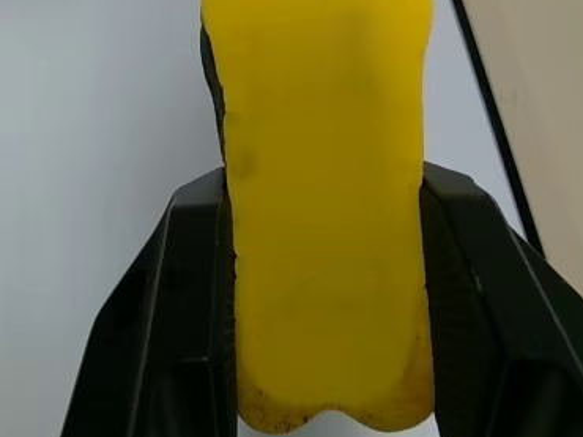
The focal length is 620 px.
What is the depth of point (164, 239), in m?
0.074
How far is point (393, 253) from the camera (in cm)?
8.0
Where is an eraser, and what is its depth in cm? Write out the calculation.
Location: (319, 182)
Opposite edges: (228, 193), (419, 190)
Apparent size = √((419 - 228)² + (193 - 190)²) = 191 px
Actual size ≈ 2.5 cm
Distance = focal length · actual size / apparent size = 620 · 2.5 / 191 = 8.1 cm
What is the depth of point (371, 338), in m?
0.077
